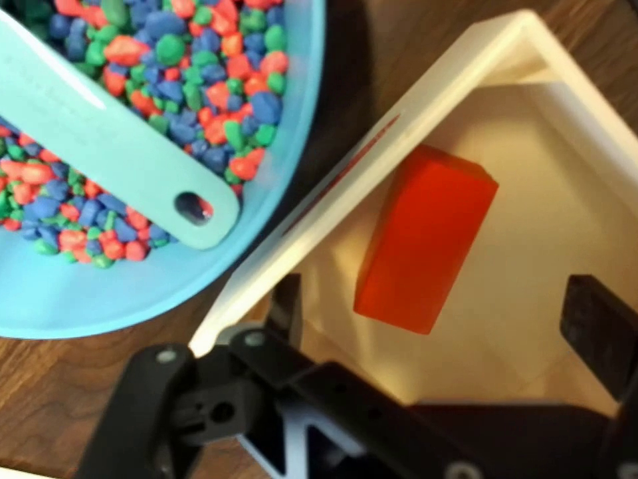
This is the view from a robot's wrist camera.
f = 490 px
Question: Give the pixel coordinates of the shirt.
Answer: The camera can't see the shirt from here.

Question: Depth of the spot at (566,400) from the viewer? Tell me briefly.
Answer: The spot at (566,400) is at a depth of 19.5 centimetres.

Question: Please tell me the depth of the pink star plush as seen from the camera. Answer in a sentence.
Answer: I don't see the pink star plush anywhere in the frame.

Question: Is the spot at (88,103) more in the foreground than the spot at (405,283)? Yes or no?
Answer: Yes.

